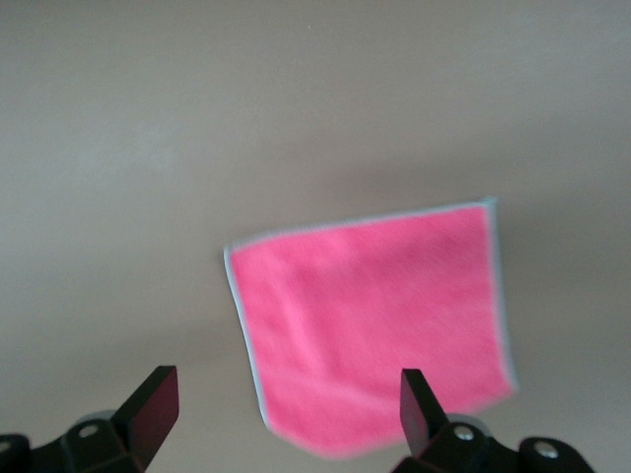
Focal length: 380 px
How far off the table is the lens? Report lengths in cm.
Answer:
33.0
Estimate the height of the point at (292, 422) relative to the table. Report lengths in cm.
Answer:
0.0
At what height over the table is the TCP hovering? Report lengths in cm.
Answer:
18.1
